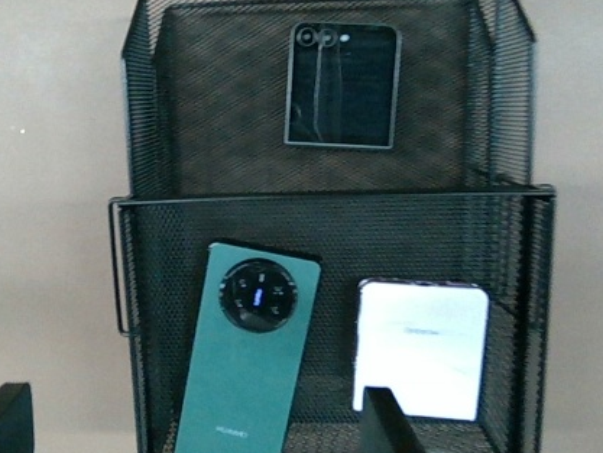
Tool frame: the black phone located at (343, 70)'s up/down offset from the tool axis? 4.7 inches up in the wrist view.
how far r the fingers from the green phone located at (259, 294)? About 7.2 inches straight-line.
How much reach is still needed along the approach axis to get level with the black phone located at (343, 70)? 8.8 inches or so.
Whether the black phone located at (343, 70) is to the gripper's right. Yes.
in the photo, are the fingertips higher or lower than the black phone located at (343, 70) In the photo, the fingertips appear lower than the black phone located at (343, 70).
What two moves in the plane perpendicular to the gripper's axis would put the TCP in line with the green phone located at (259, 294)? The gripper should go 1.0 inches right and 0.9 inches down.
